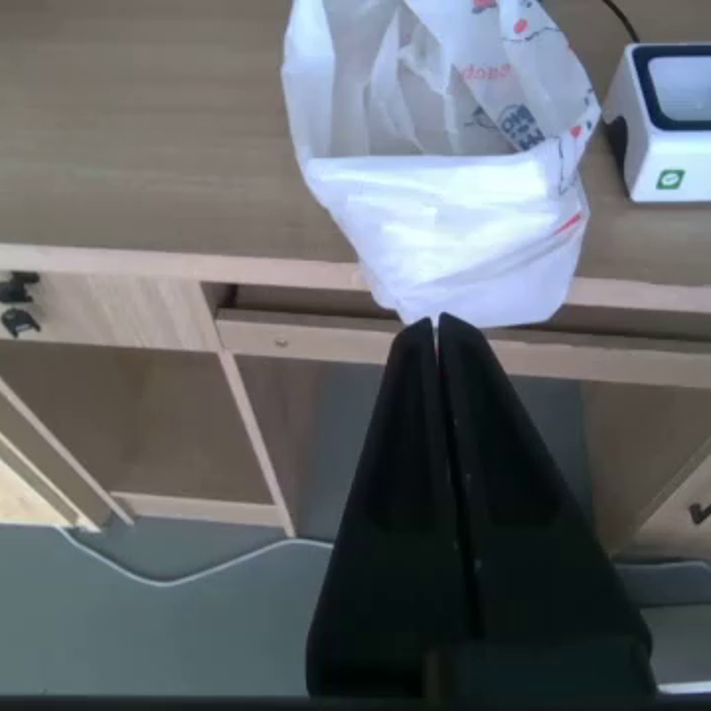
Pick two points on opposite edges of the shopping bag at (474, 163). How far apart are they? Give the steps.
Physical size ≈ 16.4 cm
Edge pixels: (299, 163), (579, 163)
Apparent size = 579 − 299 = 280 px
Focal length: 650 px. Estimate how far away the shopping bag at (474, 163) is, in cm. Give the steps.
Depth = focal length × physical size ÷ apparent size = 650 × 16.4 ÷ 280 = 38.1 cm
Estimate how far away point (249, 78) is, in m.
0.552
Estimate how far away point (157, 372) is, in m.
1.044
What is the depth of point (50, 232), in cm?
45.3
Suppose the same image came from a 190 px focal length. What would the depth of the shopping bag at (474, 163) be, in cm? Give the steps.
Depth = focal length × physical size ÷ apparent size = 190 × 16.4 ÷ 280 = 11.1 cm
